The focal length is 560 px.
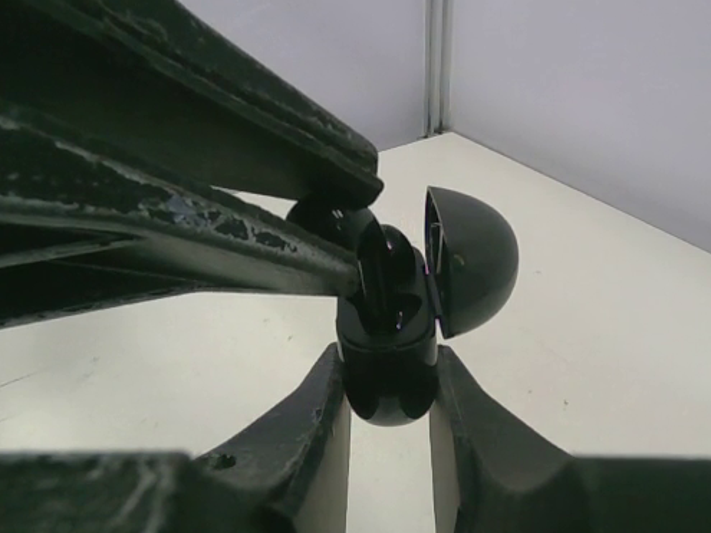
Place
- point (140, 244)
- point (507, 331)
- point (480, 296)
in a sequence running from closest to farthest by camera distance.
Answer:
point (140, 244)
point (480, 296)
point (507, 331)

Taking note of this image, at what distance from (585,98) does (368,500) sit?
0.556 m

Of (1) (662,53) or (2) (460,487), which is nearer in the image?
(2) (460,487)

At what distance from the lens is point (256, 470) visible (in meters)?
0.071

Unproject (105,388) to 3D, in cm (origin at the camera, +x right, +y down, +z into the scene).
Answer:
(-19.9, 9.8, 45.6)

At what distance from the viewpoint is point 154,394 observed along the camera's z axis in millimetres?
447

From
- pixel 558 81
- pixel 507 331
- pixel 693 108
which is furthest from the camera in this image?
pixel 558 81

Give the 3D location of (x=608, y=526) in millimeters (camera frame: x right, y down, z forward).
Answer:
(17, 17, 35)

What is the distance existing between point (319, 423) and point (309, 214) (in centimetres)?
3.9

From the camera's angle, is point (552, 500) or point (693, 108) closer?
point (552, 500)

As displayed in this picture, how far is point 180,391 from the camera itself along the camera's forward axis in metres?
0.448

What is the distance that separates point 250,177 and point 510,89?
2.480ft

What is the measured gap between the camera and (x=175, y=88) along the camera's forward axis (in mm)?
78

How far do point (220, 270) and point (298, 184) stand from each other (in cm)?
2.3

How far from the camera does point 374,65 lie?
84.9 cm

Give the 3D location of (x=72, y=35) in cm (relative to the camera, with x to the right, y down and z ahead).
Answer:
(-3.4, -2.8, 7.0)

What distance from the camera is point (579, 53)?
0.666 m

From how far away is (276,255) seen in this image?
0.083 metres

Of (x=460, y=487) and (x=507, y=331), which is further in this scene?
(x=507, y=331)

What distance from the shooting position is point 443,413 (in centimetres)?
10.7

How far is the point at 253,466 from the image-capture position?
0.240 ft

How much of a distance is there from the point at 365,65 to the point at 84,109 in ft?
2.637

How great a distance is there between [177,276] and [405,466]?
31.6cm
